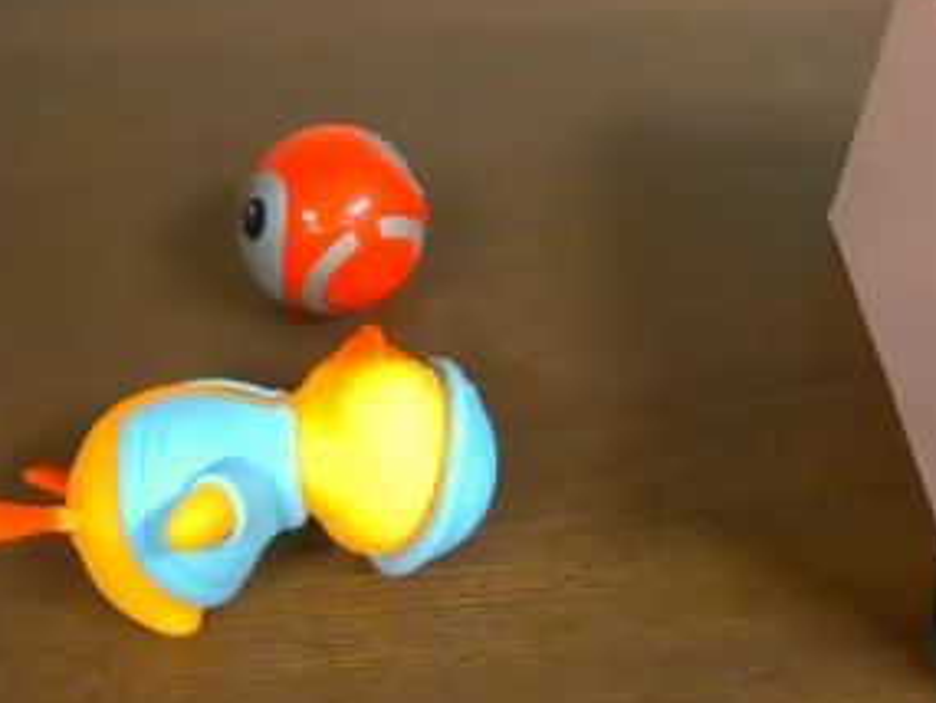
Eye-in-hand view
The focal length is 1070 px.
Query: Looking at the gripper camera image, is the red ball wider than 0.027 meters? Answer yes or no.
Result: Yes.
Query: i want the red ball at pixel column 336, row 202 where the orange-and-blue duck toy at pixel column 218, row 458 is. how far left/right, up/down and forward/back in camera terms? [m]
Result: Left by 0.019 meters, then down by 0.057 meters, then back by 0.074 meters.
